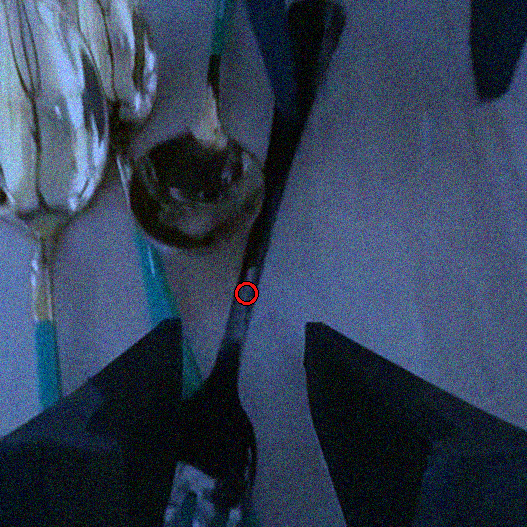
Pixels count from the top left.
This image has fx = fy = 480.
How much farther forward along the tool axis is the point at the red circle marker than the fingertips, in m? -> 0.018 m or so.
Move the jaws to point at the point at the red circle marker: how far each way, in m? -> 0.001 m to the right and 0.004 m up in the gripper frame.
